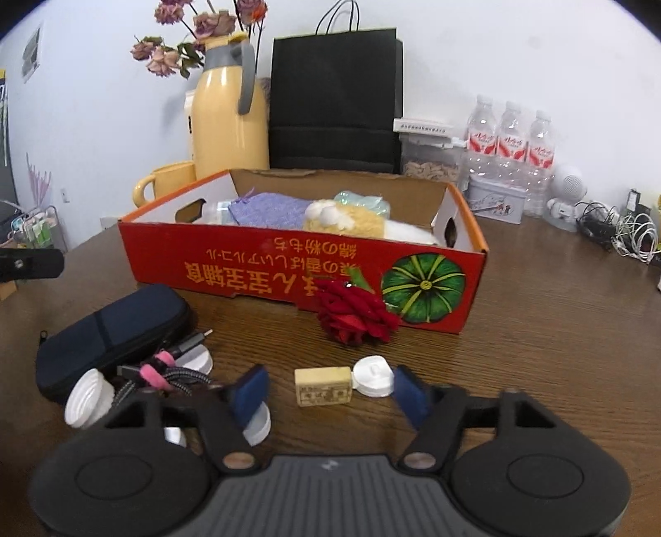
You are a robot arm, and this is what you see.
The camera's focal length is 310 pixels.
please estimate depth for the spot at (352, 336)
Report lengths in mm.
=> About 199 mm.
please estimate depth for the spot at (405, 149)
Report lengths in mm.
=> About 479 mm.
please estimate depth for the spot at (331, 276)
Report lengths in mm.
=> About 219 mm.
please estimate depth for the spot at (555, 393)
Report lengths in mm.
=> About 168 mm.
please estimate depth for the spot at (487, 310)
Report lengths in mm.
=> About 250 mm.
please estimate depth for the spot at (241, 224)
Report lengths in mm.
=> About 307 mm.
